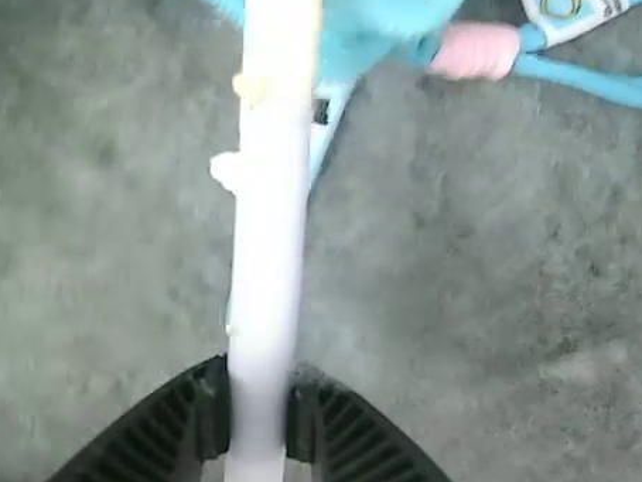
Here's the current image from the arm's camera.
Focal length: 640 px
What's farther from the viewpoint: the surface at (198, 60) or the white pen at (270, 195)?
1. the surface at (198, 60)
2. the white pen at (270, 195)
1. the surface at (198, 60)

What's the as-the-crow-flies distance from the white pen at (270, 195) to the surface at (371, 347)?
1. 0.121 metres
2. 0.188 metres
1. 0.121 metres

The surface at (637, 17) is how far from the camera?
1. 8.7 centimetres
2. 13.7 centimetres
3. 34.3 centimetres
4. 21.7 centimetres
4. 21.7 centimetres

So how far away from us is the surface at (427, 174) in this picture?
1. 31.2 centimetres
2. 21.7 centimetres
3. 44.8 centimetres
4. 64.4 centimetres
2. 21.7 centimetres

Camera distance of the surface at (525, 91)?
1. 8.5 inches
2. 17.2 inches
1. 8.5 inches

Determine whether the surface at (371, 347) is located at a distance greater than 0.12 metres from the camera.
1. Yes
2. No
1. Yes

